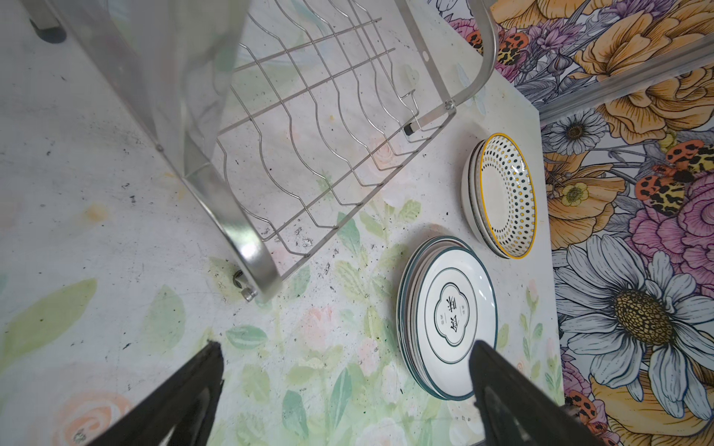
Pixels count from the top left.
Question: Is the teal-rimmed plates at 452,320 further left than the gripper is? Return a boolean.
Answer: false

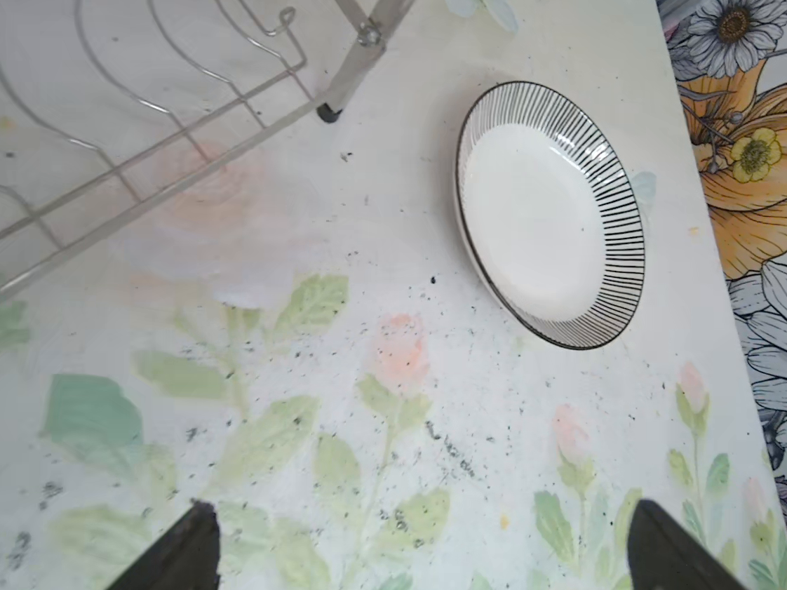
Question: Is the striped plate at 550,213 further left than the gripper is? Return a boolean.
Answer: false

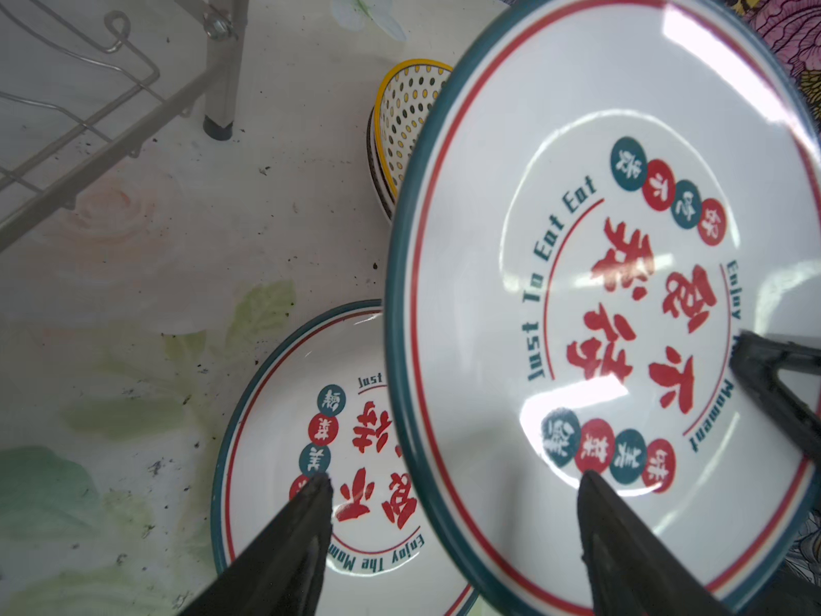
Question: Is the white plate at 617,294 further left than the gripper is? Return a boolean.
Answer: false

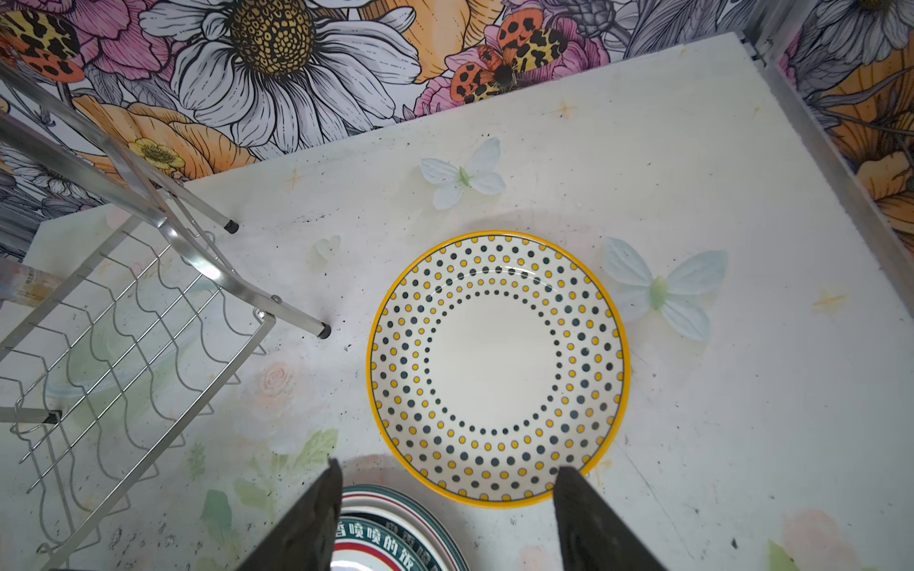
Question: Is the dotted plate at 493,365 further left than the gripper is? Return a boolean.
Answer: false

